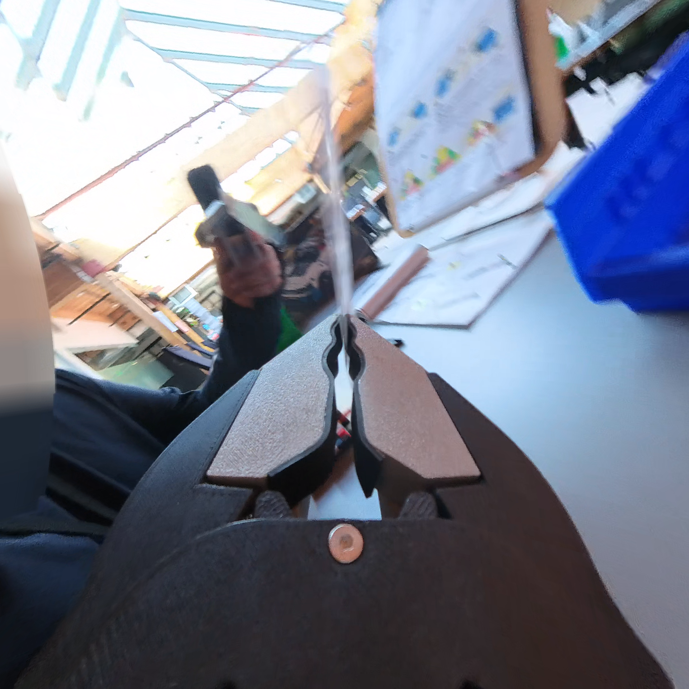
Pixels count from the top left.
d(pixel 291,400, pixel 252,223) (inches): 11.7
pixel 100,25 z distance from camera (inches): 181.6
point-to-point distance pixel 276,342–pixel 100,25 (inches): 298.7
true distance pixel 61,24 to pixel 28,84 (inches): 43.6
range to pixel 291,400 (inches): 3.3
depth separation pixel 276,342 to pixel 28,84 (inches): 137.0
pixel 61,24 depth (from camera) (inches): 163.3
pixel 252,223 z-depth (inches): 12.8
